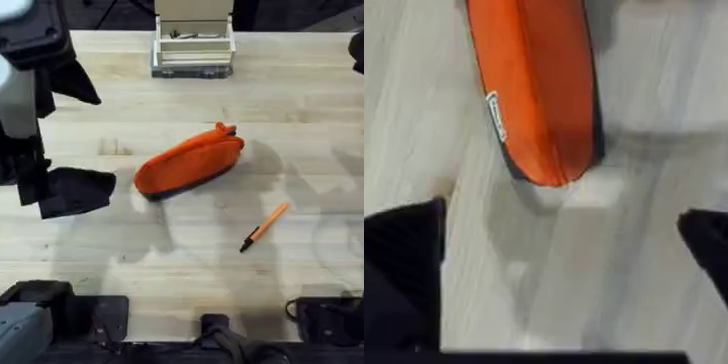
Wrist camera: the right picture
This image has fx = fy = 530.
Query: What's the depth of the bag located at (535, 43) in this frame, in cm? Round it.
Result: Around 35 cm.
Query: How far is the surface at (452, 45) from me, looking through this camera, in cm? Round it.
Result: The surface at (452, 45) sits about 45 cm away.
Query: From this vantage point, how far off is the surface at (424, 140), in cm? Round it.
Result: Estimated at 46 cm.
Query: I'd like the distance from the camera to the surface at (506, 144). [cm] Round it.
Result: The depth is 40 cm.
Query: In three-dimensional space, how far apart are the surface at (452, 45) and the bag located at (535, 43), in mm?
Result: Close to 128 mm.
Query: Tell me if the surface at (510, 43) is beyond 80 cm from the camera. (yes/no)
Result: no
